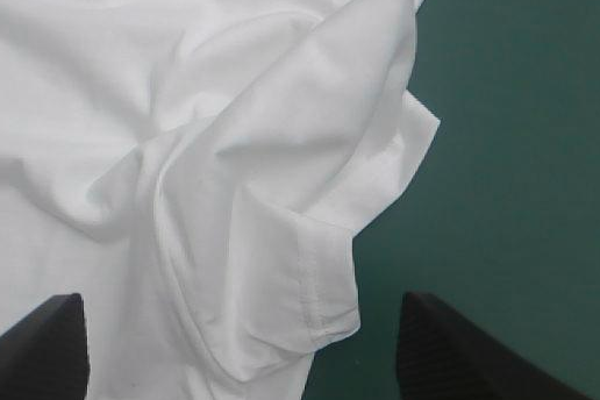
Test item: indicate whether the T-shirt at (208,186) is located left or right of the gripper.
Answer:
left
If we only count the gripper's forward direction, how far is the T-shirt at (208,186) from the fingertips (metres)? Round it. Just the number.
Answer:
0.11
